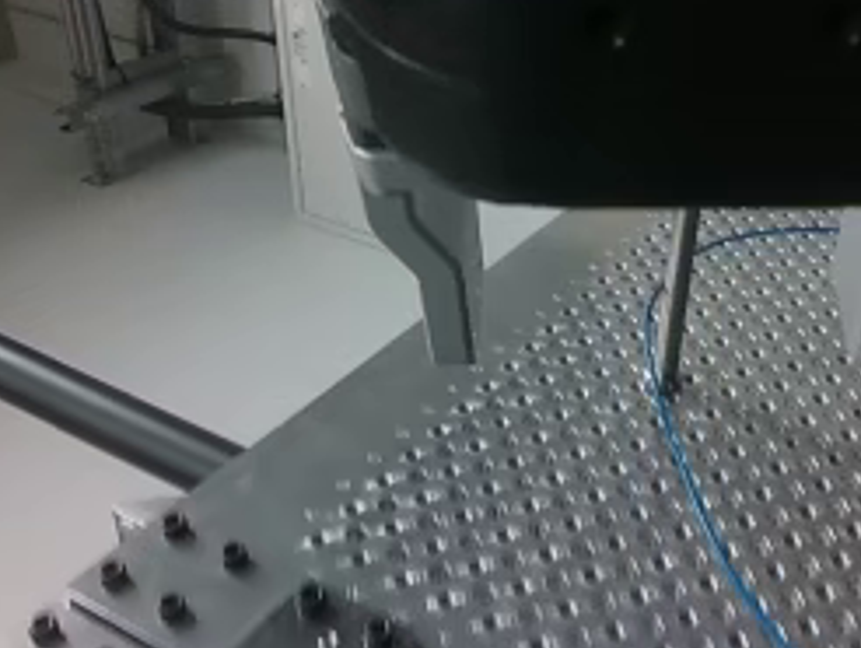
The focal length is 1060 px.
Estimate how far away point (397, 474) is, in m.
0.450
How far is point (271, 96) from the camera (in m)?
2.181
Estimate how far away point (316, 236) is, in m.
1.936
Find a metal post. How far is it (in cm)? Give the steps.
Location: (47, 387)
Endpoints: (12, 405), (37, 351)
Size in pixels = √((37 − 12)² + (405 − 351)²) = 60 px
True size ≈ 2.9 cm
Distance from the camera = focal length × true size ÷ size in pixels = 1060 × 2.9 ÷ 60 = 51.2 cm
